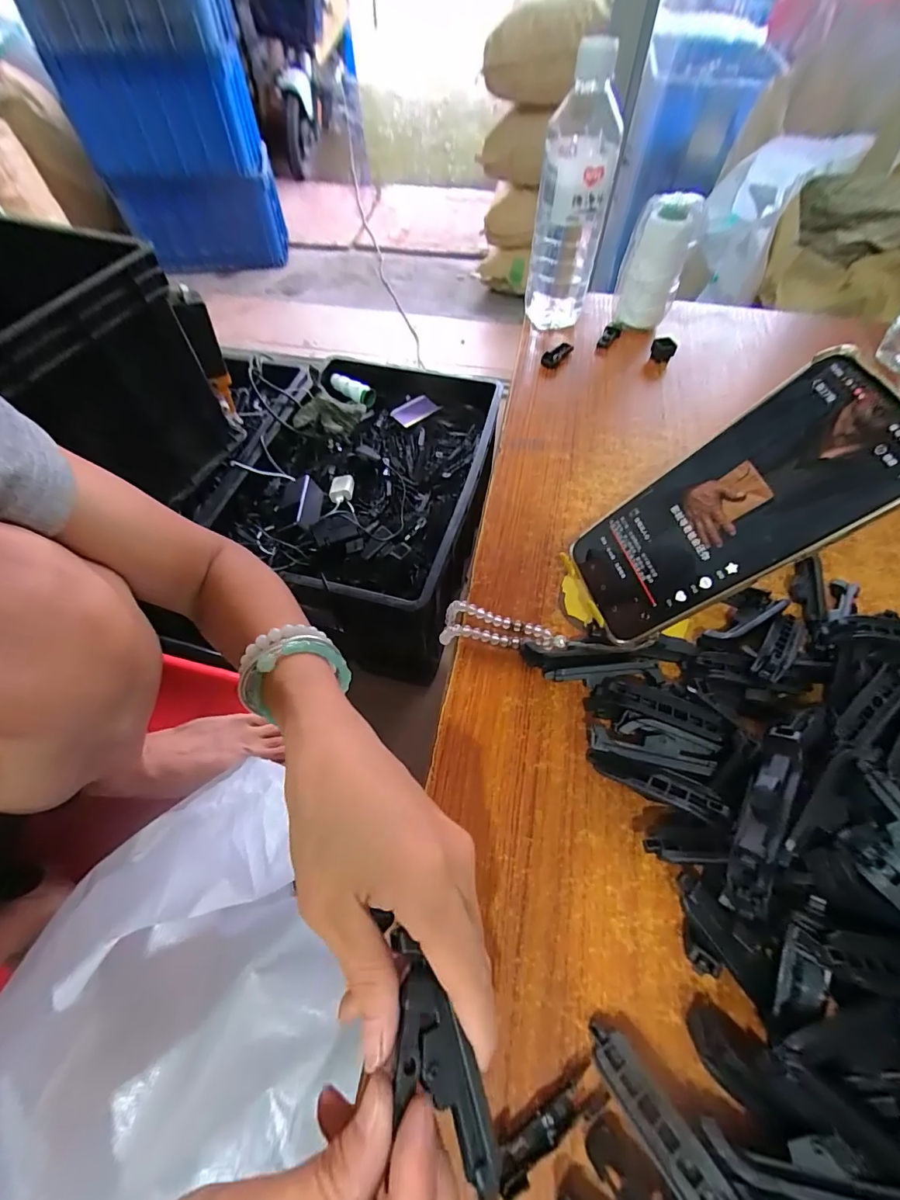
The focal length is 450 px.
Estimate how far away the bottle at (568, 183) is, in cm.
45.8
